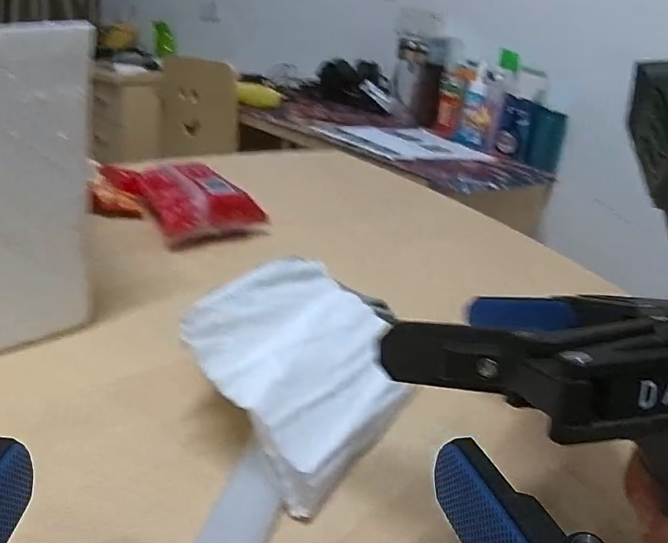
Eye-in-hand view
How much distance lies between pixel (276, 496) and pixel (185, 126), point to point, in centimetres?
105.4
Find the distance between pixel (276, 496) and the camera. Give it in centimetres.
16.1
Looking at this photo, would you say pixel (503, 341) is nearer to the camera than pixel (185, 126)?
yes
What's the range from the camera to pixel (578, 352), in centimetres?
11.2
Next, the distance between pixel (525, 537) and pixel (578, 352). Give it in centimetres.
5.4
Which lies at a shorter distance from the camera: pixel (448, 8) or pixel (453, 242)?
pixel (453, 242)
